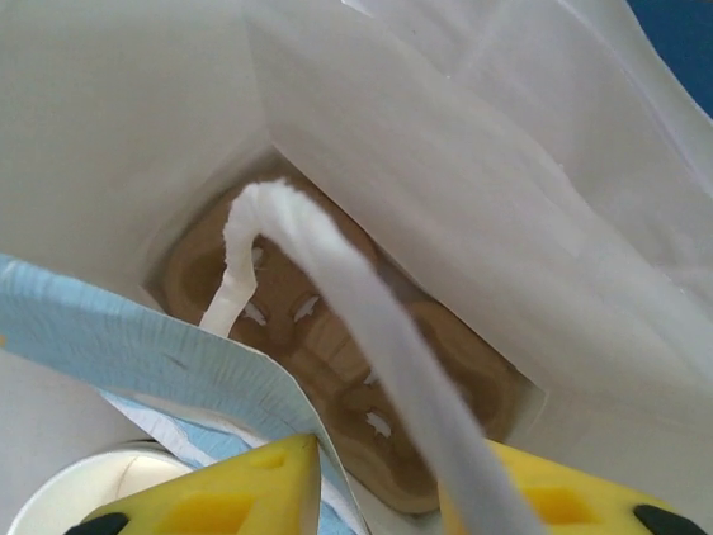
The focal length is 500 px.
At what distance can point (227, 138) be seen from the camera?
258mm

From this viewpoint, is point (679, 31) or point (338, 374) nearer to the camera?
point (338, 374)

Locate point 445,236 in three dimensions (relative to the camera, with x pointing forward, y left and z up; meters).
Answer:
(0.225, -0.041, 0.014)

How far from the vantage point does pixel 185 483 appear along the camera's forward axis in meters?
0.072

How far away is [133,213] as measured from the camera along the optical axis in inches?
9.81

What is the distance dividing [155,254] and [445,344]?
17.3 centimetres

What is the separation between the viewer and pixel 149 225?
266mm

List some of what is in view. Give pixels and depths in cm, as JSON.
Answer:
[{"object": "cardboard carrier", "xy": [344, 363], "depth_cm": 30.1}]

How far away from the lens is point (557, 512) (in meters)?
0.069

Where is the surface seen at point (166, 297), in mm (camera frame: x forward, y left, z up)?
(281, 106, -17)

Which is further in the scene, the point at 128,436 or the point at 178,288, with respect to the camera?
the point at 128,436

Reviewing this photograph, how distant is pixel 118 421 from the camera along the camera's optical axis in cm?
30.4

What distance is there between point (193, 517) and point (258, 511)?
12mm

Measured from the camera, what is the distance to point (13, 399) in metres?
0.300

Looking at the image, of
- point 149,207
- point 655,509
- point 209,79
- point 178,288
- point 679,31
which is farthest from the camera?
point 679,31

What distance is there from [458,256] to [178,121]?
13.8 centimetres

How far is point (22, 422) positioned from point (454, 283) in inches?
10.49

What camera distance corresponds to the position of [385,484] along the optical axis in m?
0.280
